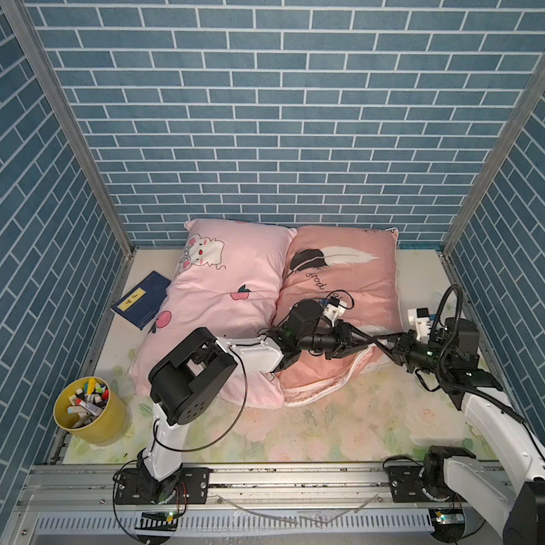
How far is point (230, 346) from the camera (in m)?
0.558
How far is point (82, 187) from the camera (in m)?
0.991
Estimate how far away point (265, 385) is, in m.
0.820
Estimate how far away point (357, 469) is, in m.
0.787
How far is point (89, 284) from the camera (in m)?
1.021
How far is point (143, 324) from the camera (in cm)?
101.7
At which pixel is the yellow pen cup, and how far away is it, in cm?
(86, 409), 73.8 cm
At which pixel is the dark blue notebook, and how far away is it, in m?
(142, 302), 1.075 m
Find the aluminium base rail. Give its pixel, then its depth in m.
(347, 503), 0.737 m
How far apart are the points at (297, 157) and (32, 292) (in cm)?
77.4
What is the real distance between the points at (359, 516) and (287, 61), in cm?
104.5
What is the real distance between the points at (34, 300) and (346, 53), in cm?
93.5
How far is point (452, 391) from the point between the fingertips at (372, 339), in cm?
22.8
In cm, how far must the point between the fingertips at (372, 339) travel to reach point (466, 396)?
25.8
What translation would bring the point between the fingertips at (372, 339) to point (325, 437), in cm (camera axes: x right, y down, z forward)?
-11.3, 24.2, 0.6
